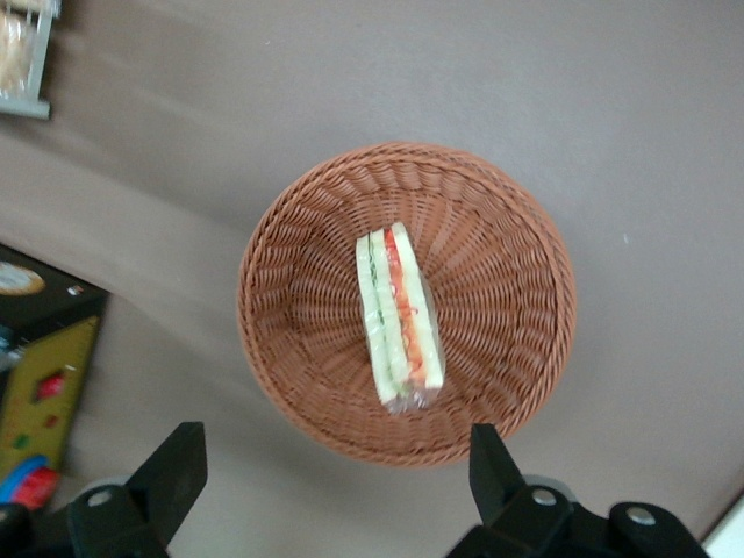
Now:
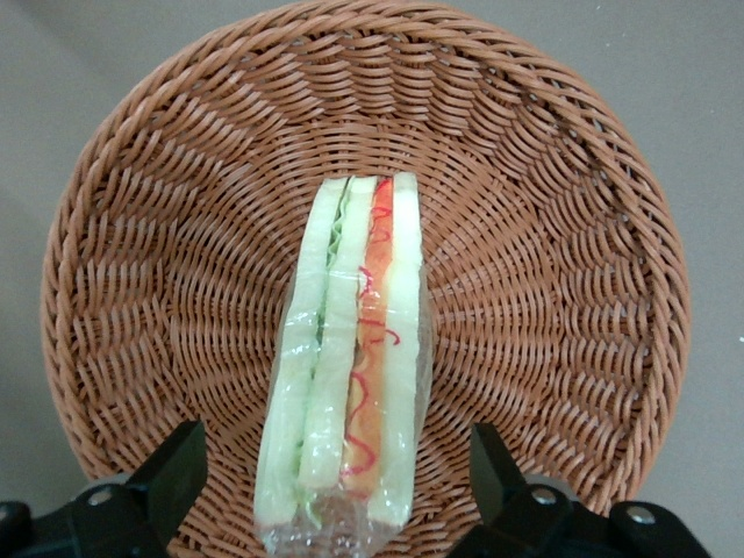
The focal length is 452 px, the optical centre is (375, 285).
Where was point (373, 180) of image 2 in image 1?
[382, 233]
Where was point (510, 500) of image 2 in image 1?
on the gripper
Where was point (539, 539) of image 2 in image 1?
on the gripper
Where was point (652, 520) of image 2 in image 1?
on the gripper
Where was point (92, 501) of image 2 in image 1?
on the gripper
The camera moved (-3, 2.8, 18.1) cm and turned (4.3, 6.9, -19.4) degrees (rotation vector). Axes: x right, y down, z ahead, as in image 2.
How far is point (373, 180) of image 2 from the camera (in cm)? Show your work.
In image 1: (382, 233)
Lens distortion: small
Corrected for the turn = (382, 233) rotated by (-4.3, -6.9, 19.4) degrees = (340, 263)
Parallax in y = 263 − 180 = 83 px
Pixels from centre = 263 − 285 = -22 px
Depth = (focal length × move down − pixels from centre × move ahead) / parallax = (452 × 2.8 − (-22) × 18.1) / 83 = (1265.6 − (-398.2)) / 83 = 1663.8 / 83 = 20.0 cm
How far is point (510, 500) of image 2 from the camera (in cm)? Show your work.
In image 1: it moves with the camera, so can't triangulate
Depth ≈ 10.4 cm
